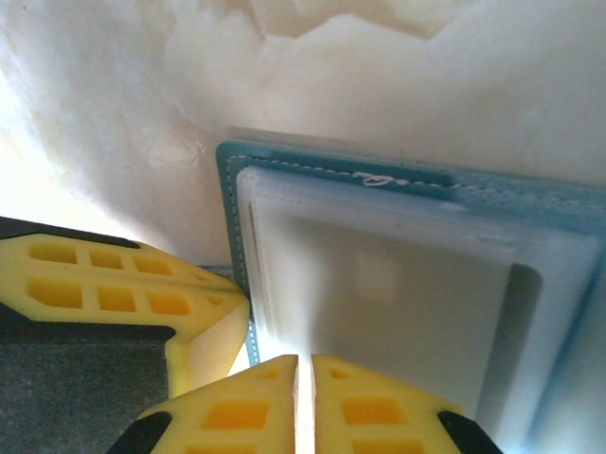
camera depth of the point at <290, 70>: 77 mm.
distance between the point at <290, 70> and the point at <213, 283>: 62 mm.
est. distance the point at <55, 331> to the point at <163, 396>: 27 mm.
viewer distance to the point at <163, 396>: 79 mm.
camera-nearest of the point at <213, 283> and the point at <192, 43>: The point at <192, 43>.
the point at <441, 340> to the point at <178, 97> dist: 87 mm.
nearer of the point at <441, 340> and the point at <178, 97>: The point at <441, 340>.
